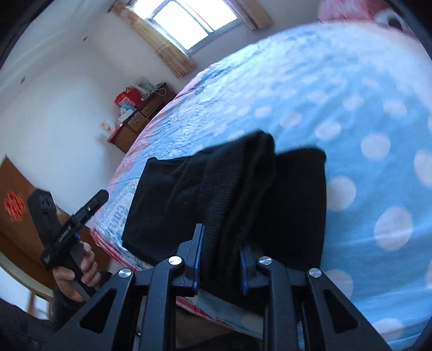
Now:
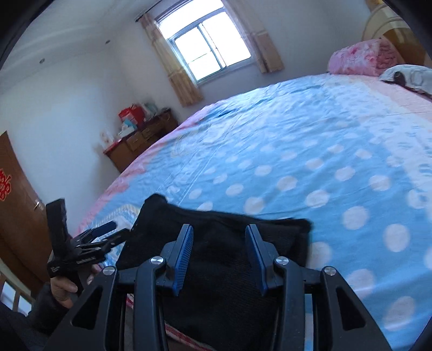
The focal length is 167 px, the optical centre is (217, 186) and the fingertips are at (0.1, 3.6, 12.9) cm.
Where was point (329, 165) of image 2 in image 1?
[334, 96]
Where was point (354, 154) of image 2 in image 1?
[359, 83]
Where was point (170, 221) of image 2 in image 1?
[165, 177]
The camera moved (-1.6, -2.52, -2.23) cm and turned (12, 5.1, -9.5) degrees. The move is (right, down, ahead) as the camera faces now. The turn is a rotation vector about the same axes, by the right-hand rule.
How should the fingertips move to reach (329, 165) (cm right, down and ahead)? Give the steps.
Same point in image 1: (334, 96)
Lens distortion: too large to triangulate
Depth by eye ≈ 20.8 cm
Right of the camera ≈ 16.8 cm
Down from the camera ≈ -3.1 cm
Offset = (right, down, depth) - fingertips = (16.8, -3.1, 20.8) - (0.1, 3.6, 12.9) = (16.7, -6.7, 7.9) cm
Would closing now pinch that exact spot? no
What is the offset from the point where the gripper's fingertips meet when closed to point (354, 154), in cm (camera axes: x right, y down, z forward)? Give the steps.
Same point in image 1: (359, 83)
Lens distortion: too large to triangulate
Depth by eye ≈ 19.3 cm
Right of the camera ≈ 21.5 cm
Down from the camera ≈ -5.0 cm
Offset = (right, down, depth) - fingertips = (21.5, -5.0, 19.3) - (0.1, 3.6, 12.9) = (21.4, -8.6, 6.4) cm
Would closing now pinch that exact spot? no
